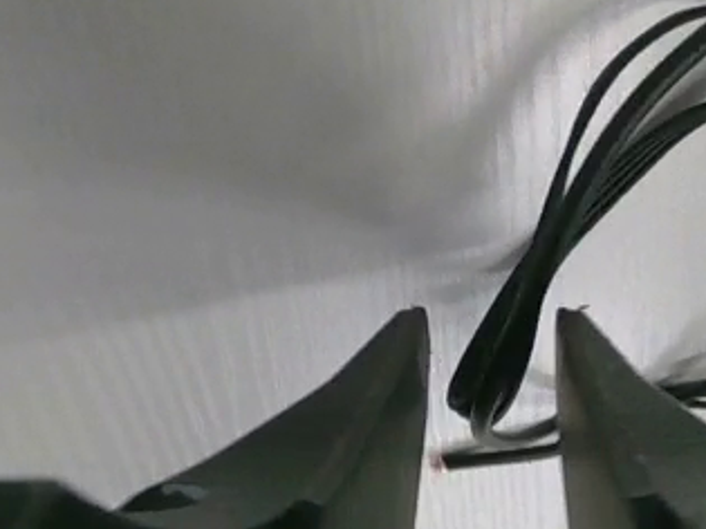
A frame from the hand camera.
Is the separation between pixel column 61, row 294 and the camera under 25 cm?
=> Yes.
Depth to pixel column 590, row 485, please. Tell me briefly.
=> Roughly 8.8 cm from the viewpoint.
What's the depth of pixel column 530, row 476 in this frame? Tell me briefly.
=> Looks like 19.6 cm.
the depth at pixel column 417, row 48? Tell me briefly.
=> 14.4 cm, roughly.
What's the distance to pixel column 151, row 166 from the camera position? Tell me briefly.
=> That's 15.0 cm.
